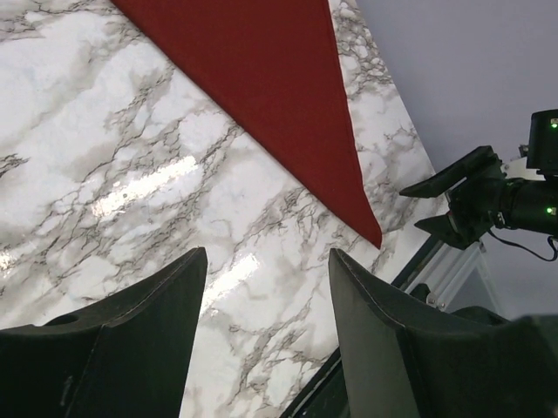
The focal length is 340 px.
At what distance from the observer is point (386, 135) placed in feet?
1.91

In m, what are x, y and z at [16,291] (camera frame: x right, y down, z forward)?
(-0.223, 0.066, 0.284)

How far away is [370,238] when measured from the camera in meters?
0.51

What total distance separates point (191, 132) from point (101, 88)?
3.87 inches

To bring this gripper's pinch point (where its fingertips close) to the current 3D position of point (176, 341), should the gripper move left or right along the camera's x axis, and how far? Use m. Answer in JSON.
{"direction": "left", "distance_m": 0.027}

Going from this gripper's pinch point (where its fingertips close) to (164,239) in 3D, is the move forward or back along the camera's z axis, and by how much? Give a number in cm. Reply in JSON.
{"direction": "forward", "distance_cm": 20.8}

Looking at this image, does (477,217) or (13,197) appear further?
(477,217)

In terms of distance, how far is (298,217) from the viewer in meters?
0.46

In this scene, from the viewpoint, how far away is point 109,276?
0.32 m

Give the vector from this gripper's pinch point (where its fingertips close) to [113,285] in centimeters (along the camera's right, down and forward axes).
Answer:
(-15.4, 5.0, 17.6)

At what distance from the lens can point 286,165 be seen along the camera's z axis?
45.1 cm

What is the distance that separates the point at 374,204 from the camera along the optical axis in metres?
0.54

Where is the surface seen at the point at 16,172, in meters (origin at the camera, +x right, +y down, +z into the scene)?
(-0.231, -0.035, 0.294)

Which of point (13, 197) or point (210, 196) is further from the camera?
point (210, 196)

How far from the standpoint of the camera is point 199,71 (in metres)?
0.40

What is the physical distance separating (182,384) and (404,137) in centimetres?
59.0

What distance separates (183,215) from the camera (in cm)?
37.1

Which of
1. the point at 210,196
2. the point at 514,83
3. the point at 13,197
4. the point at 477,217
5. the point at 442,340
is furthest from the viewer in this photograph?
the point at 514,83

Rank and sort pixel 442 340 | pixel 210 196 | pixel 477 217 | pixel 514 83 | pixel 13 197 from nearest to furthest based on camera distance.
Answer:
pixel 442 340 → pixel 13 197 → pixel 210 196 → pixel 477 217 → pixel 514 83

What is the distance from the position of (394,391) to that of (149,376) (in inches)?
2.35

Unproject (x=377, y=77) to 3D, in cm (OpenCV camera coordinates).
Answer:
(16.8, -23.7, 59.0)

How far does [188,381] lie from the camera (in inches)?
13.85

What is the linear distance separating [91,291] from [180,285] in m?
0.25

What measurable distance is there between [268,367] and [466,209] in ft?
1.02

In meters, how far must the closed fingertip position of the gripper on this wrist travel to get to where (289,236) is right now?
0.30

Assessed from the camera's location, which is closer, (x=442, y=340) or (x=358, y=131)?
(x=442, y=340)

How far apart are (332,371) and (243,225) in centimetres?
23.3
